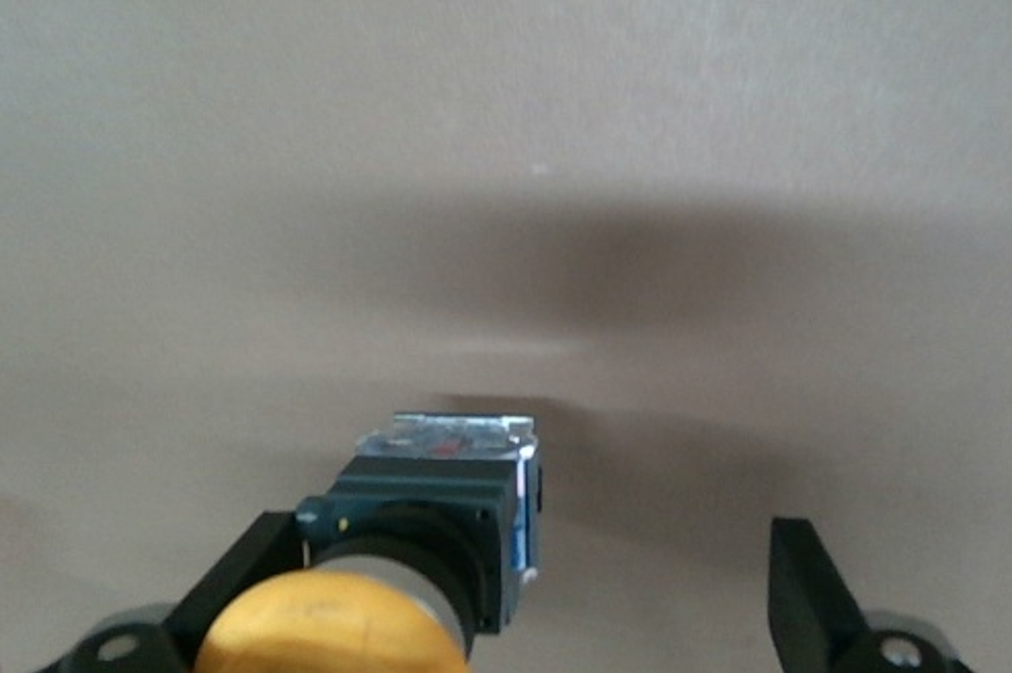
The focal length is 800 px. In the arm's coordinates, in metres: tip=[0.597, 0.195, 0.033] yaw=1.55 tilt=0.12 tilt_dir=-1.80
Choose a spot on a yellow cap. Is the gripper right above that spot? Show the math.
Yellow cap: pixel (319, 655)
Spot straight below the gripper: (543, 538)
Offset right in the image: about -0.020 m
Offset up in the image: about 0.012 m (as if seen from straight overhead; perspective puts the point's pixel below the landing spot)
Image right, in the arm's axes = (cos(yaw), sin(yaw)) = (cos(1.55), sin(1.55)) = (0.021, 1.000)
Image up, in the arm's axes = (-sin(yaw), cos(yaw)) = (-1.000, 0.021)
Move = offset right * image right + offset up * image up = -0.020 * (0.021, 1.000) + 0.012 * (-1.000, 0.021) = (-0.012, -0.020) m
Target = tip + move = (0.597, 0.195) + (-0.012, -0.020) = (0.585, 0.175) m
Length of the move = sqrt((-0.012)^2 + (-0.020)^2) = 0.023 m
Lined up (within 0.02 m)? 0.023 >= 0.02, so no
